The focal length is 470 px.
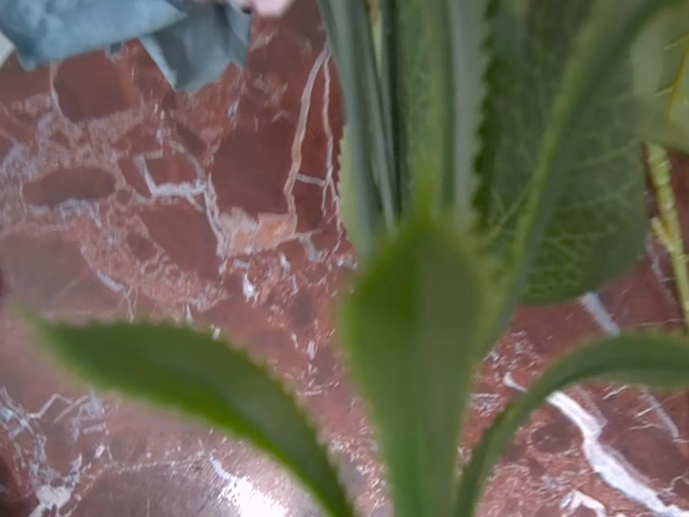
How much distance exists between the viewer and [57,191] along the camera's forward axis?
0.235 meters

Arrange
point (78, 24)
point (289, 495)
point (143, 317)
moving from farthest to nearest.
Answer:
point (143, 317) → point (289, 495) → point (78, 24)

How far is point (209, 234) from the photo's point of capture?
0.221 metres

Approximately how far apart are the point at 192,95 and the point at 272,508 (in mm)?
172

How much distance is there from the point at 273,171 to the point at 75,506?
0.519ft

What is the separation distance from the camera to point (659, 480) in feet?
0.571

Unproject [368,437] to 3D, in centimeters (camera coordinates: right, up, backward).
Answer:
(1.1, -7.2, -19.7)

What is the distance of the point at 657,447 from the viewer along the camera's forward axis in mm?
176

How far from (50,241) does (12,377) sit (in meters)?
0.057

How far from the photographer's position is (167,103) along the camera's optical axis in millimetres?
233

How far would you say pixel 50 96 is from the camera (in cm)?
24.2

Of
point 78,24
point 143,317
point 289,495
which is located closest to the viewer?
point 78,24

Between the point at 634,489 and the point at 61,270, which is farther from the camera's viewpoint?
the point at 61,270

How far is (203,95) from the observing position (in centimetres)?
23.1

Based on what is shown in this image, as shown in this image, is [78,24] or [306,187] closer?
[78,24]

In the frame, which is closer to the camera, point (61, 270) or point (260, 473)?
point (260, 473)

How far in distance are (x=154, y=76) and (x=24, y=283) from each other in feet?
0.334

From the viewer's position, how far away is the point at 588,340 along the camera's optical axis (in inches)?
7.30

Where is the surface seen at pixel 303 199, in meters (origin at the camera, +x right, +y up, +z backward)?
(-0.016, 0.023, -0.217)

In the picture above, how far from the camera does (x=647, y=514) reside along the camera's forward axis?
0.173 meters

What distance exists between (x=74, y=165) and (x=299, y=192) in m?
0.100

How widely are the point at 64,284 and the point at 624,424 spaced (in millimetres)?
249

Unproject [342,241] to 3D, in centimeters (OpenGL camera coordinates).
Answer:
(0.1, 0.6, -21.1)
